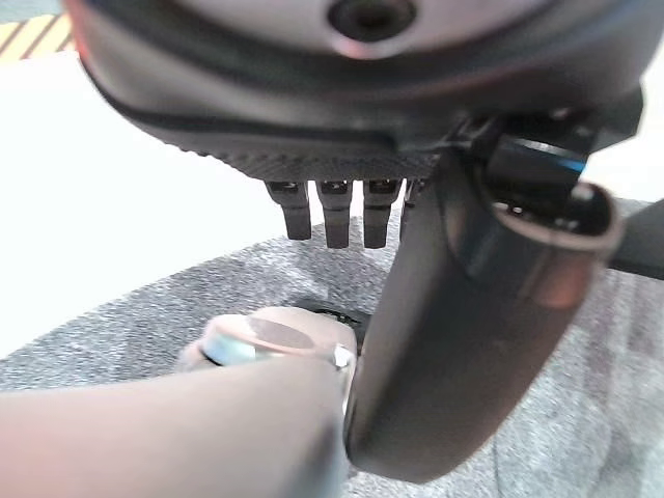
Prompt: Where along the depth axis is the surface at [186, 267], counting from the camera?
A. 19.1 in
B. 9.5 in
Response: A

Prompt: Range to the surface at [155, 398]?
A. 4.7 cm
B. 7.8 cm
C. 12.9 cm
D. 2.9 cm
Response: B

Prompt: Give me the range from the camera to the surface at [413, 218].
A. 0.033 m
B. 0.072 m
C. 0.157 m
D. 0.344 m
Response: B

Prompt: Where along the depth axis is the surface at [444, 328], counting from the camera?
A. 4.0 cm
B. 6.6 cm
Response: B

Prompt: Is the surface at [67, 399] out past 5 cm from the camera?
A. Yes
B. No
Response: A

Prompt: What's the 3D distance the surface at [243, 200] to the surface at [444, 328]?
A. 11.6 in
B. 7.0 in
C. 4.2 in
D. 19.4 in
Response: D

